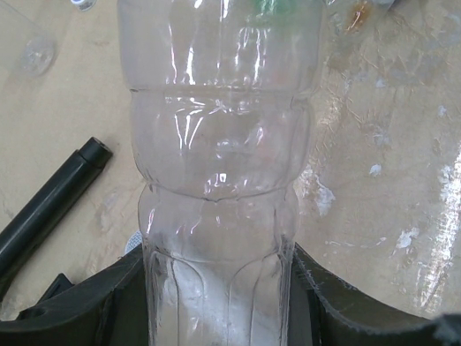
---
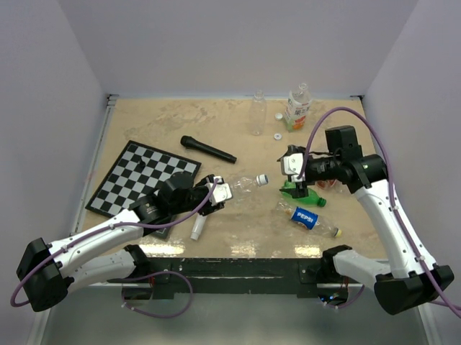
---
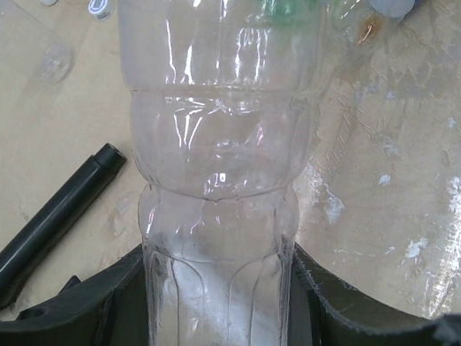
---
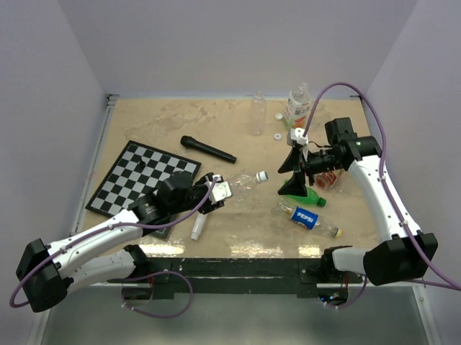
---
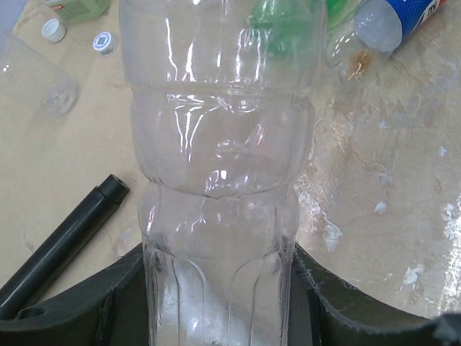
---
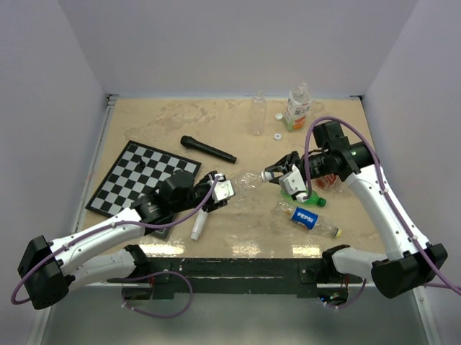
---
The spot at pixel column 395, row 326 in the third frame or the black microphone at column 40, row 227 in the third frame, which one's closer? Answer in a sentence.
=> That would be the spot at pixel column 395, row 326 in the third frame.
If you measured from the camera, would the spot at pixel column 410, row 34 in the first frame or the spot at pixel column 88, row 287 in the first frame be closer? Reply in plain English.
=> Should be the spot at pixel column 88, row 287 in the first frame.
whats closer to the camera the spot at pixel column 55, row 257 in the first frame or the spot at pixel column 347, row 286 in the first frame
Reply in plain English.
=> The spot at pixel column 347, row 286 in the first frame, I think.
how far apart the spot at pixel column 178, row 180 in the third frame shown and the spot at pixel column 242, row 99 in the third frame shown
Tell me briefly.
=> Roughly 26mm.
